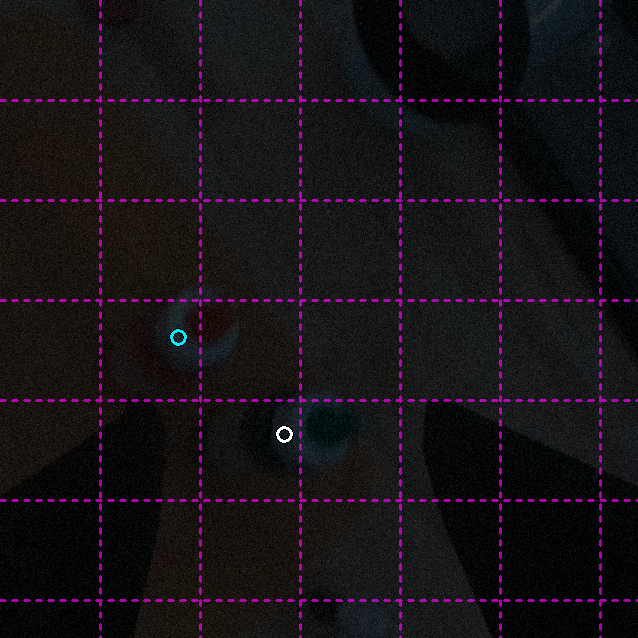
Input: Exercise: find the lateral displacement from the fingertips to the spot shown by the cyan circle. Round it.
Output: Left 3 cm
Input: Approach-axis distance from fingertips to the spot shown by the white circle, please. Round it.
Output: 9 cm
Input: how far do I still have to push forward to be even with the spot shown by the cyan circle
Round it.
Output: 9 cm
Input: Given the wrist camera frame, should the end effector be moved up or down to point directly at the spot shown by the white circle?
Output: Down
